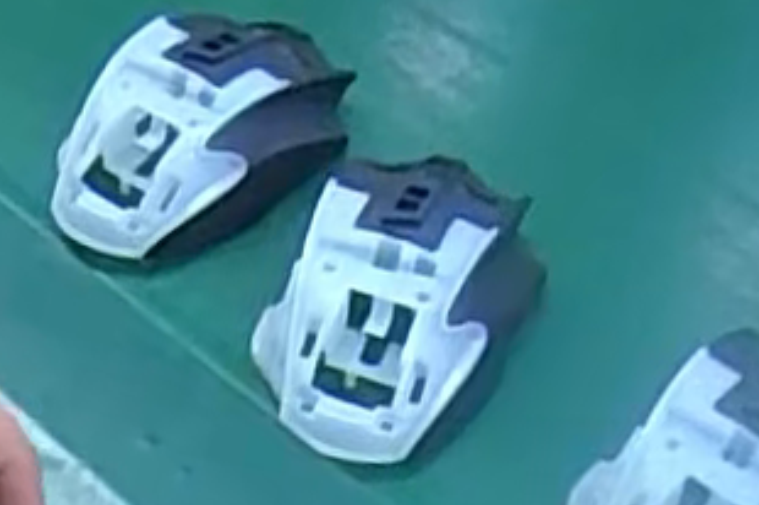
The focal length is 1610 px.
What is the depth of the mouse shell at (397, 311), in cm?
47.7
